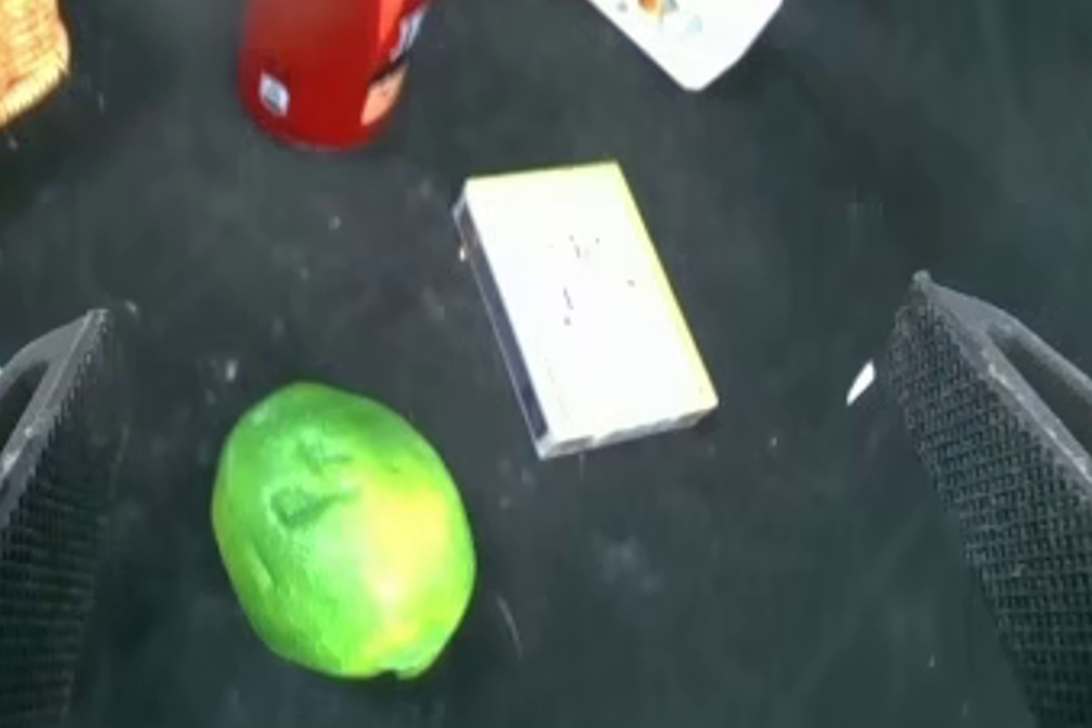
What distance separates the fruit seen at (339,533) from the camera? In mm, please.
253mm
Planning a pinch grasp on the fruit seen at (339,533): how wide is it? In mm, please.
65mm
